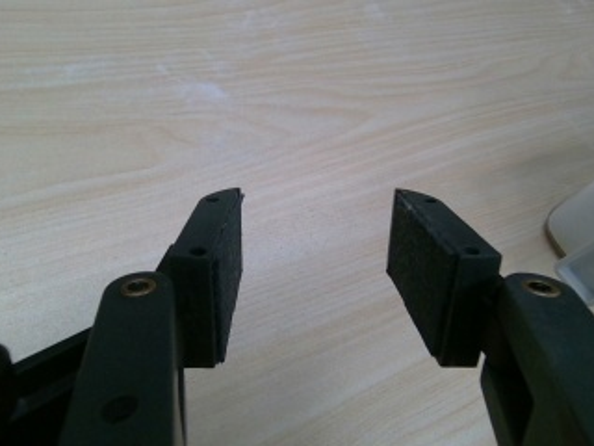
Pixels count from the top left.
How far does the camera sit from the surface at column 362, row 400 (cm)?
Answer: About 15.2 centimeters from the camera.
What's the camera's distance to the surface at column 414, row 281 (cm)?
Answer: Approximately 9.9 centimeters.
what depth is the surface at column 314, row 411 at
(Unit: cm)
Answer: That's 14.5 centimeters.
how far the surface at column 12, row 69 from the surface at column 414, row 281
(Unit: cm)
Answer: Just about 21.4 centimeters.
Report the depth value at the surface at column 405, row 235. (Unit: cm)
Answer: Looks like 10.6 centimeters.
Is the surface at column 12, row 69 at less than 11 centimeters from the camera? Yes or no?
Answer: No
